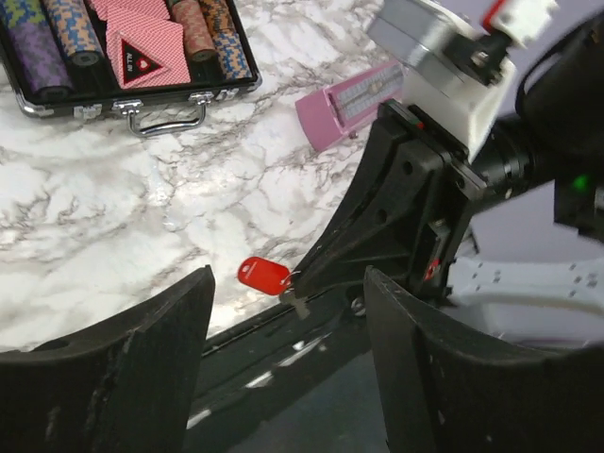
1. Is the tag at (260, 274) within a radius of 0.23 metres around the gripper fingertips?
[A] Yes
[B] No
A
